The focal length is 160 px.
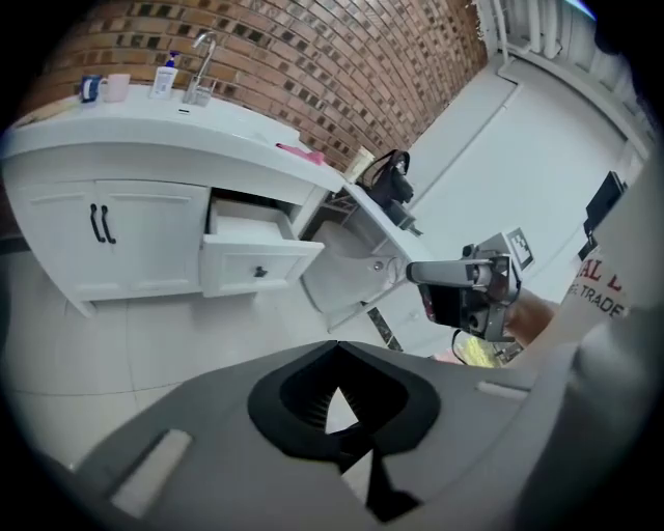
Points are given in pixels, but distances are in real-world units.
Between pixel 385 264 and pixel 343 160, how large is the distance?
0.760 meters

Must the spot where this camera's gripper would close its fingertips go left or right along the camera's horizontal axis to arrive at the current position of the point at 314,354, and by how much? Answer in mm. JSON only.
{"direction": "left", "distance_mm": 19}

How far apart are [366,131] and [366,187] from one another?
1.265 ft

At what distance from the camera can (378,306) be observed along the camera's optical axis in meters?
1.340

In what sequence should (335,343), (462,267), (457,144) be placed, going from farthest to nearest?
(457,144) > (462,267) > (335,343)

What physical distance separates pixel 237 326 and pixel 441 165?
1721mm

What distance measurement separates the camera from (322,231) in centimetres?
103.3

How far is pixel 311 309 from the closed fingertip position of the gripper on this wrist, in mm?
1018

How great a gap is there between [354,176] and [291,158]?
54.4 cm

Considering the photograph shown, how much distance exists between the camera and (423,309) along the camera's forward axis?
1.098m

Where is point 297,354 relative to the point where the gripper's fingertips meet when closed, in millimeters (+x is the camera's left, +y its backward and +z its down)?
(30, 27, -1)

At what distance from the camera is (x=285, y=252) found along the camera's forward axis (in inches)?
15.07

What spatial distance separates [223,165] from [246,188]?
0.086 meters

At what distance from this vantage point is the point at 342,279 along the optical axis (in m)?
0.895

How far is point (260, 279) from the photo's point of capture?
0.427m

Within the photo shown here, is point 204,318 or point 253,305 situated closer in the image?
point 204,318

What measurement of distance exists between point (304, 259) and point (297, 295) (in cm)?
69.9

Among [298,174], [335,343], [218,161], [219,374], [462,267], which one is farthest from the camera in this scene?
[298,174]

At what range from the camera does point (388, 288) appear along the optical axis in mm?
798

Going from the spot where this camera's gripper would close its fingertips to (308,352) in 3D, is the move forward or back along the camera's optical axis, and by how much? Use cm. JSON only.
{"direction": "back", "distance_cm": 2.3}

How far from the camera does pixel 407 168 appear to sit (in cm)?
83.8

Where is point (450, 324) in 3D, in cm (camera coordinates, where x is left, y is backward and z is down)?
(-16.8, -18.7, 8.6)

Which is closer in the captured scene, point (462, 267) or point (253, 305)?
point (462, 267)

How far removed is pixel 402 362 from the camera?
0.070 m

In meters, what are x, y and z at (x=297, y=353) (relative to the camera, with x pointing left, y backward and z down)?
(0.022, -0.085, 0.053)

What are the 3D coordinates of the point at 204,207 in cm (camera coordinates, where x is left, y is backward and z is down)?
(34.2, -33.2, -15.1)

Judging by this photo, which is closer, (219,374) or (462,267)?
(219,374)
